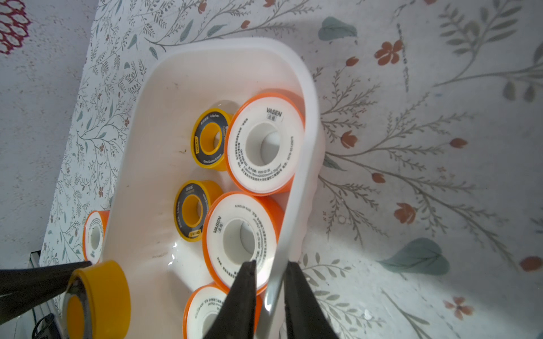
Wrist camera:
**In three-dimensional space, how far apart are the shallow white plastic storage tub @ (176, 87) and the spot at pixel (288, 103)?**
Roughly 104 millimetres

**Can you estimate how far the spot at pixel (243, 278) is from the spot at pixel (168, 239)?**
Roughly 163 millimetres

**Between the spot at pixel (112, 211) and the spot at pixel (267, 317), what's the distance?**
Roughly 156 millimetres

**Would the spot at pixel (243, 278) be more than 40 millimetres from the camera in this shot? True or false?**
True

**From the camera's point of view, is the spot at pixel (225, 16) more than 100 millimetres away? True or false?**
True

